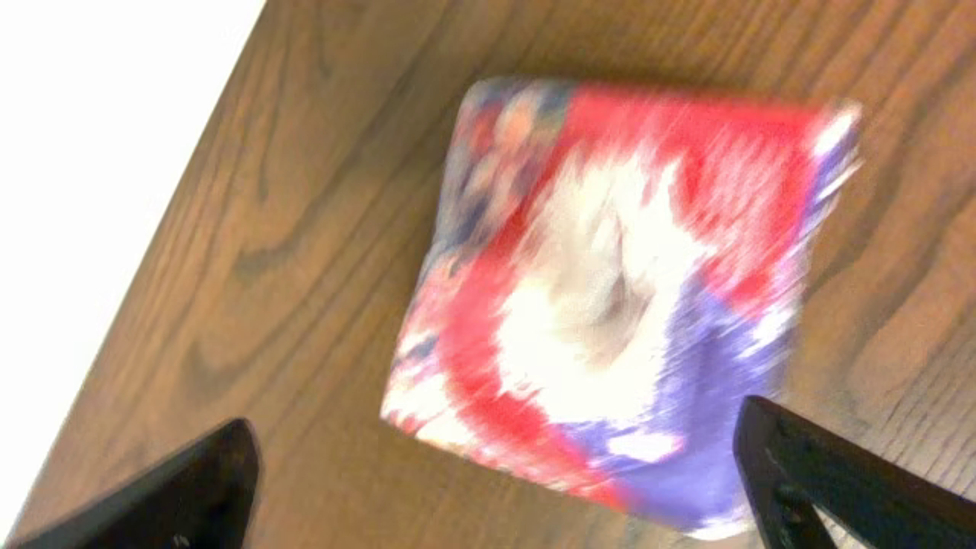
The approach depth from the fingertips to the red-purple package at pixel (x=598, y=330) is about 2.4 inches.
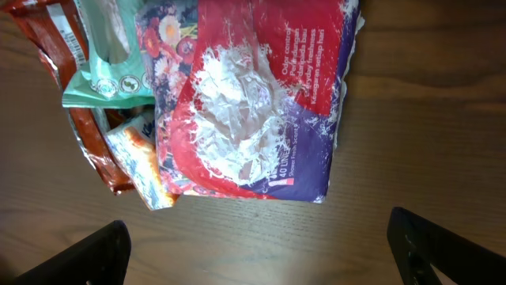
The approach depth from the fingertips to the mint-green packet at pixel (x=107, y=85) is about 4.2 inches.
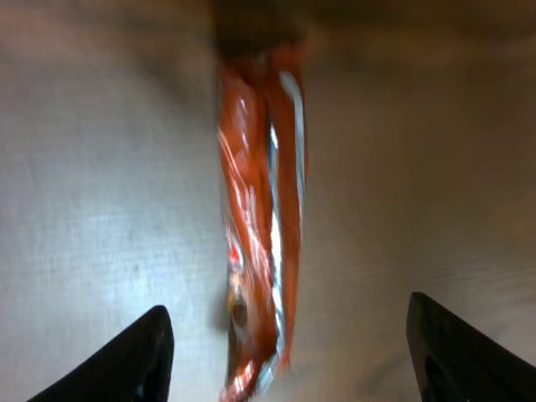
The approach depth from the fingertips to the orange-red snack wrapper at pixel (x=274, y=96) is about 3.2 inches.
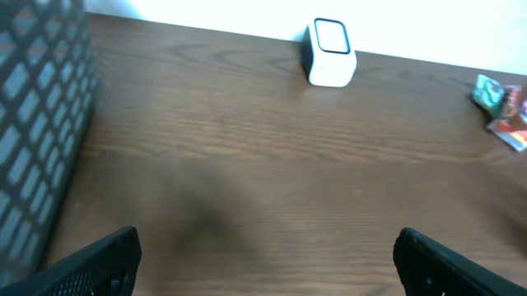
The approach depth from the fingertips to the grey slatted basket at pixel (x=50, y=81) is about 6.0 inches.
